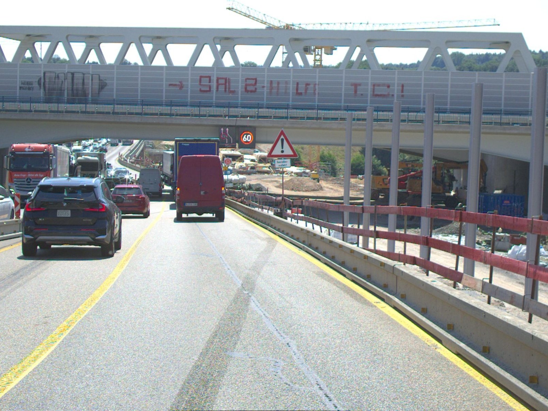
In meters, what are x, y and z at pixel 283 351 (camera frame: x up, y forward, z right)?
(-1.32, 10.66, 0.09)

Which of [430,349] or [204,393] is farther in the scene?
[430,349]

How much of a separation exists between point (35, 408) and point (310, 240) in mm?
20614

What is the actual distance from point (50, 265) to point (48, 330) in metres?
9.15

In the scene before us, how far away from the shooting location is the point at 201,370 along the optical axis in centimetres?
961

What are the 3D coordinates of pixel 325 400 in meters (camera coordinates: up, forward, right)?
(-1.37, 8.32, 0.36)

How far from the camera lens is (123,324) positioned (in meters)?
12.6

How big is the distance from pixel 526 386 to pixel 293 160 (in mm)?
34249

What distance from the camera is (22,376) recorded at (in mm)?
9149

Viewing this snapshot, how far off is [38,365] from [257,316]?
412cm

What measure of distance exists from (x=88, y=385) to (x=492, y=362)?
317 cm

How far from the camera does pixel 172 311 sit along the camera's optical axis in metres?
13.9

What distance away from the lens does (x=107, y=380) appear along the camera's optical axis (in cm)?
897

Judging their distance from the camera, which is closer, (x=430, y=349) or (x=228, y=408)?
(x=228, y=408)

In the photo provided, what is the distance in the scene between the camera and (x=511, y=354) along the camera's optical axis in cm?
906

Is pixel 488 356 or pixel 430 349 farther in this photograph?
pixel 430 349

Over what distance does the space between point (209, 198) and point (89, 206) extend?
23.6 metres

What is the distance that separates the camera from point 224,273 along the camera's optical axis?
1993 centimetres

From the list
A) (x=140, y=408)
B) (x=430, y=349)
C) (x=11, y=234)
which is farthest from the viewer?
(x=11, y=234)

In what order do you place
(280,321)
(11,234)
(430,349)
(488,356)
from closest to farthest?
(488,356) < (430,349) < (280,321) < (11,234)

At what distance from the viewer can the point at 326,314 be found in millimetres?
13767

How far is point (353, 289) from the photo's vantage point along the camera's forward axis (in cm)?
1682

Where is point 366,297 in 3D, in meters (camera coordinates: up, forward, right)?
(-1.23, 15.79, 1.25)
